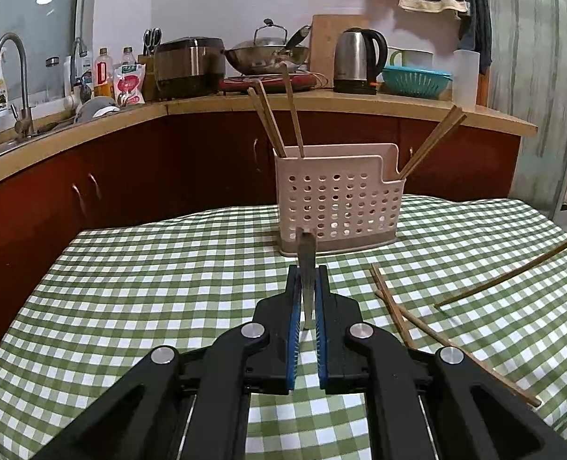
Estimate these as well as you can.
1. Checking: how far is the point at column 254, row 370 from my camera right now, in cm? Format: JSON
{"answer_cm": 6.9}
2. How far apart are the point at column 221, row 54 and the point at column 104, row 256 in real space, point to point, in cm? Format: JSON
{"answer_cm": 90.6}
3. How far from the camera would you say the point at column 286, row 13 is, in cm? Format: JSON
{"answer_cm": 104.2}
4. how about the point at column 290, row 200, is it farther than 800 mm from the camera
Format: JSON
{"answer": false}
